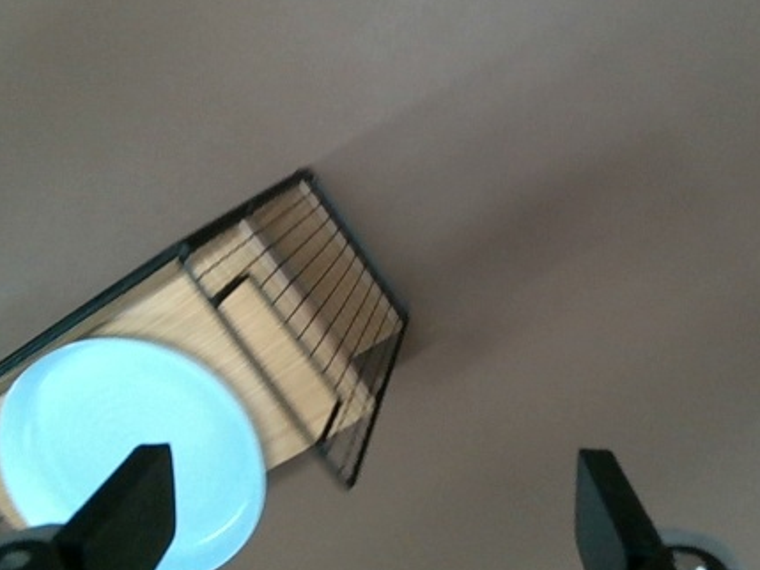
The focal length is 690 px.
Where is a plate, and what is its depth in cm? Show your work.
Pixel: (98, 399)
Edges: (10, 393), (260, 514)
Size in the image = sqrt((260 - 10)^2 + (514 - 393)^2) = 278 px
Actual size: about 17.5 cm
Depth = focal length * actual size / size in the image = 690 * 17.5 / 278 = 43.4 cm
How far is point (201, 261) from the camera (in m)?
0.402
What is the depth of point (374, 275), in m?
0.589
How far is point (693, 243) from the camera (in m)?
0.559
